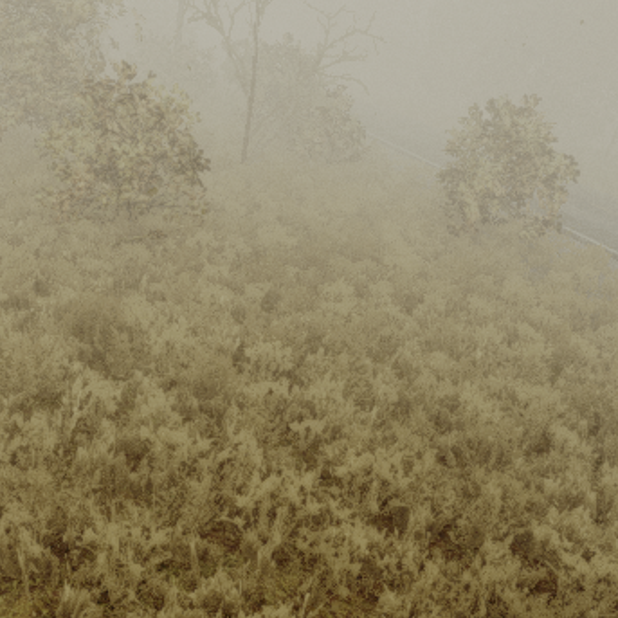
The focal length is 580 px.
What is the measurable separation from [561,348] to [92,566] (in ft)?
22.8

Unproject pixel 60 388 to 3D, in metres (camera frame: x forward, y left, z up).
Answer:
(5.72, 2.40, -0.75)

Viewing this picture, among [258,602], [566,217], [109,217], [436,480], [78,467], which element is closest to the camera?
[258,602]

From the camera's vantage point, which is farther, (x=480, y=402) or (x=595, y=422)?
(x=595, y=422)

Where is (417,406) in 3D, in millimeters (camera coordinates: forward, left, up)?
(6380, -1198, -1048)

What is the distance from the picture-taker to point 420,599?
4.32 metres

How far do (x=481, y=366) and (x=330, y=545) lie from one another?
429 centimetres

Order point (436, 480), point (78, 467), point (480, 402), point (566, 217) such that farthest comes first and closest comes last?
point (566, 217)
point (480, 402)
point (436, 480)
point (78, 467)

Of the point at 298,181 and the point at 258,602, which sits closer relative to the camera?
the point at 258,602

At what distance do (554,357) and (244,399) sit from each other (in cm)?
497

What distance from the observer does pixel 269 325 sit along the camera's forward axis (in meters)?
8.08

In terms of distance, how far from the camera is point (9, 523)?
4.20 metres

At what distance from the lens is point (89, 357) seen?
21.7 ft

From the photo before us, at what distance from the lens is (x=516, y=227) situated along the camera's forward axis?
13.1 m

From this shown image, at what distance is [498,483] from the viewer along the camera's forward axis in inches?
205

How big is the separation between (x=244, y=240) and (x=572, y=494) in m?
6.65

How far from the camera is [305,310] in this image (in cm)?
776

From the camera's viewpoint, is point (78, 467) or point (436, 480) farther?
point (436, 480)

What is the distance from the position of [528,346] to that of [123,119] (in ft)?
23.1

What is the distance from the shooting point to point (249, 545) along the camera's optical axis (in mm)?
4706

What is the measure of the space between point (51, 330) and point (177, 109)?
13.1 ft

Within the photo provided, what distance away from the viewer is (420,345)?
8427 mm

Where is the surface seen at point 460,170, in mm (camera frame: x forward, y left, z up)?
(13072, -3524, 3239)
